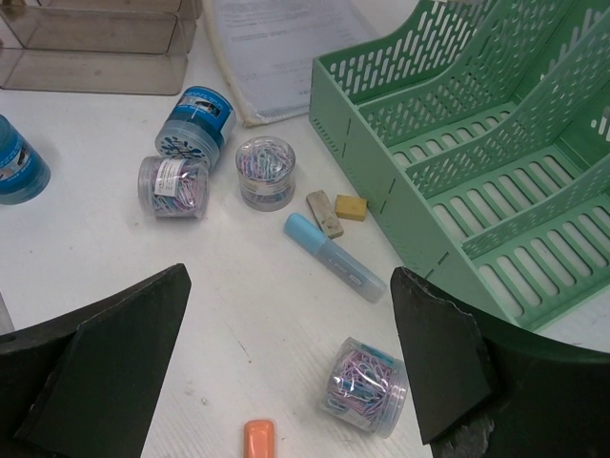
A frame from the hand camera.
**Question:** If you scatter-plot the objects' pixel coordinates on matplotlib's default y-up axes without inverting them, which of the orange-capped marker at (259,431) or the blue marker at (299,229) is plotted lower?
**Answer:** The blue marker

**Question:** Suppose the blue marker at (299,229) gets packed so it sits right over the blue jar at (197,128). In the photo, does the blue marker at (299,229) move right or left?
**Answer:** Left

**Question:** Say the blue jar at (197,128) is blown rightward. Does it drift toward the middle or the edge of the image?
**Answer:** The middle

